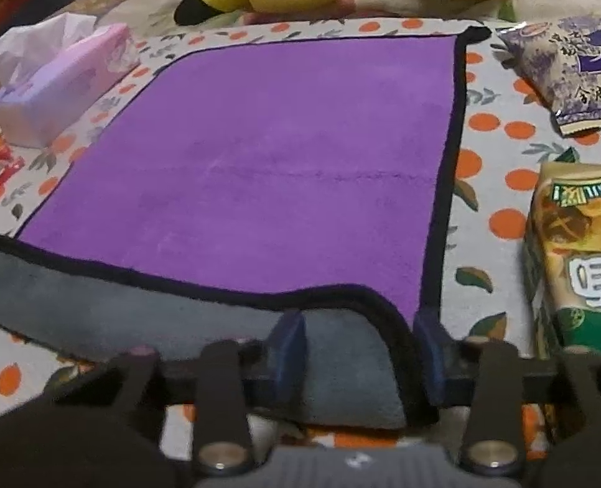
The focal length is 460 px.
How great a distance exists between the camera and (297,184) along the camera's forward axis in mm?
268

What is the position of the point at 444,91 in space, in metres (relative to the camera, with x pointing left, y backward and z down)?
(-0.100, -0.299, -0.107)

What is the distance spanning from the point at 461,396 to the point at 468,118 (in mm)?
236

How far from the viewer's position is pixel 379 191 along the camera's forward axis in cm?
24.9

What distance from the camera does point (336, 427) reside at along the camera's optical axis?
0.168 metres

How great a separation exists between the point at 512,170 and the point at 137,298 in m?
0.214

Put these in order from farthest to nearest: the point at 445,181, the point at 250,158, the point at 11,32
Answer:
the point at 11,32, the point at 250,158, the point at 445,181

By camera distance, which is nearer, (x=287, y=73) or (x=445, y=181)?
(x=445, y=181)

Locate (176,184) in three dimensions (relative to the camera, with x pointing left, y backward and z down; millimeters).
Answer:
(83, -296, -38)

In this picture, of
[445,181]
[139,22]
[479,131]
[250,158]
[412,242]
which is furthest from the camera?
[139,22]

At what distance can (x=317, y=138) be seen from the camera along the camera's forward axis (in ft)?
0.959

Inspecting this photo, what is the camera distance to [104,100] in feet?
1.446

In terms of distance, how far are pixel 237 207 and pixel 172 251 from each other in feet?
0.152

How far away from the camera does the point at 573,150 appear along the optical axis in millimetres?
239

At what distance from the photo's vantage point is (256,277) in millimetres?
229

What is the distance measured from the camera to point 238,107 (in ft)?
1.128

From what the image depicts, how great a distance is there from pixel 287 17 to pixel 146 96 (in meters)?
0.216

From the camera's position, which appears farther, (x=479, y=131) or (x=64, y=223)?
(x=64, y=223)

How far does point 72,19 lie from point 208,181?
308 millimetres

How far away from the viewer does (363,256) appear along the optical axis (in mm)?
222

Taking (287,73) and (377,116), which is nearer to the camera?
(377,116)

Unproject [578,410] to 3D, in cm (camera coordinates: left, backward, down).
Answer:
(-4.5, -6.3, 2.9)

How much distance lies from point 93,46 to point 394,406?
45.2 centimetres
